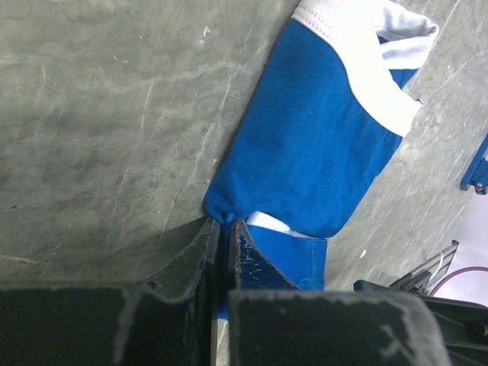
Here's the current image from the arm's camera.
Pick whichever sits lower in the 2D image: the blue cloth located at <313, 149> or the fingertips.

In the 2D image, the fingertips appear lower than the blue cloth located at <313, 149>.

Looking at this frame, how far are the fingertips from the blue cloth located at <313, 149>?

The gap is 2.1 inches.

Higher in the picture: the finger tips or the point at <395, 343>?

In the picture, the finger tips appear higher than the point at <395, 343>.

